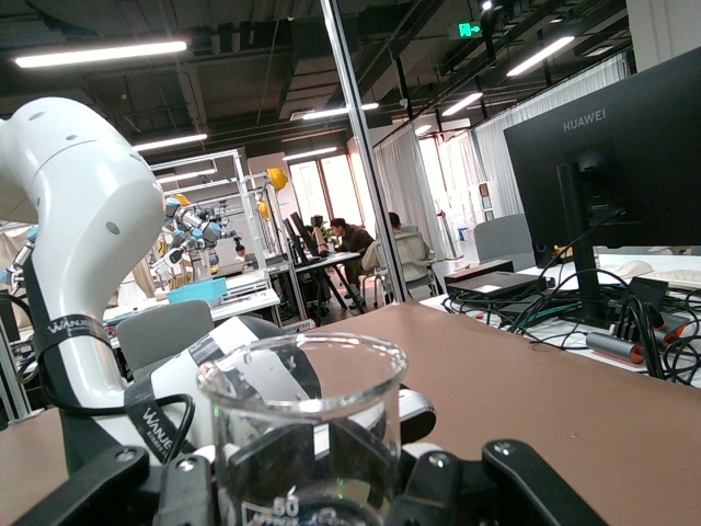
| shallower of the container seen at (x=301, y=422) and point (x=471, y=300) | the container seen at (x=301, y=422) |
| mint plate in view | no |
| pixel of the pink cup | not in frame |
